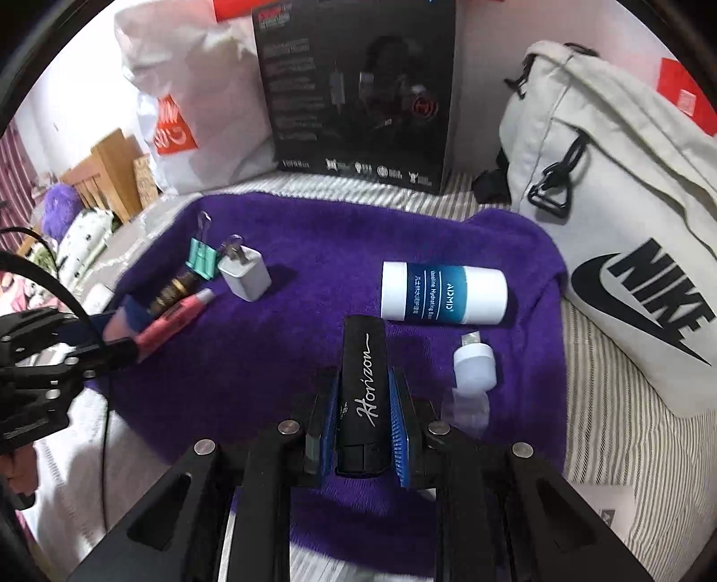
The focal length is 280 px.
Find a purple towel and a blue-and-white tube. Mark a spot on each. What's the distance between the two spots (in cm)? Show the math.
Purple towel: at (314, 251), depth ≈ 21.7 cm
Blue-and-white tube: at (444, 293), depth ≈ 15.0 cm
Offset across the image ≈ 9.3 cm
Depth offset = 21.7 - 15.0 = 6.7 cm
Total distance = sqrt(offset across the image^2 + depth offset^2) = sqrt(9.3^2 + 6.7^2) = 11.5 cm
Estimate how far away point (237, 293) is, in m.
0.19
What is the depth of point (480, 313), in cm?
15.1
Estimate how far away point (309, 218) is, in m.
0.21
